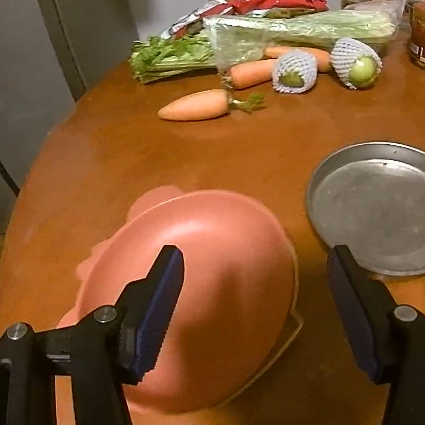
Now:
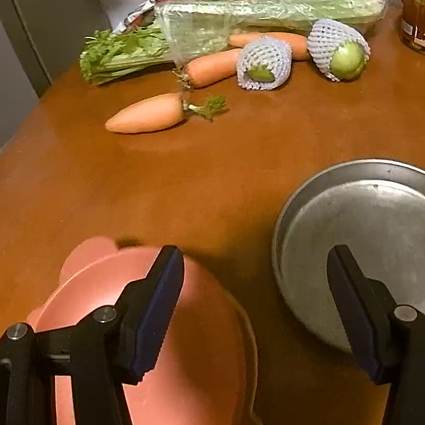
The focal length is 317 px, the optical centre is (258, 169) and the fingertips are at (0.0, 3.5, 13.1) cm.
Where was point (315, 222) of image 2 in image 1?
[335, 188]
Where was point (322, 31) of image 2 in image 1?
[343, 47]
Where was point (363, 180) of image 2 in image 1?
[374, 159]
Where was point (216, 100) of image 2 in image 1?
[257, 96]
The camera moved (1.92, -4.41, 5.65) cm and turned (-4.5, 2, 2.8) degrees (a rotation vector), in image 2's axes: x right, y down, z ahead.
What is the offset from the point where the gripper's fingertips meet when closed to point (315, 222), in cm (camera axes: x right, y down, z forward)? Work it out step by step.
Same point in image 1: (335, 188)
Lens distortion: small
Without the rotation = (335, 188) rotated by (4.5, -2, -2.8) degrees = (324, 160)
Parallax in y = 160 - 222 = -62 px
Pixels from centre = 160 - 169 = -9 px
Depth = (focal length · move down - pixels from centre · move ahead) / parallax = (317 · (-4.41) - (-9) · 5.65) / (-62) = (-1397.97 - (-50.85)) / (-62) = -1347.12 / (-62) = 21.7 cm
Right of the camera = (x - centre x) · depth / focal length = (315 - 258) · 21.7 / 317 = 3.9 cm
Down from the camera = (y - centre y) · depth / focal length = (222 - 169) · 21.7 / 317 = 3.6 cm
Offset = (right, down, depth) - fingertips = (3.9, 3.6, 21.7) - (0.0, 3.5, 13.1) = (3.9, 0.1, 8.6) cm
Is that point where the fingertips would close? no
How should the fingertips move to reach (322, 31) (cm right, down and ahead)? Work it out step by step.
Same point in image 1: (343, 47)
Lens distortion: too large to triangulate
Depth ≈ 29.8 cm
Right of the camera ≈ 6.6 cm
Down from the camera ≈ -14.2 cm
Offset = (right, down, depth) - fingertips = (6.6, -14.2, 29.8) - (0.0, 3.5, 13.1) = (6.6, -17.7, 16.7) cm
Is that point where the fingertips would close? no
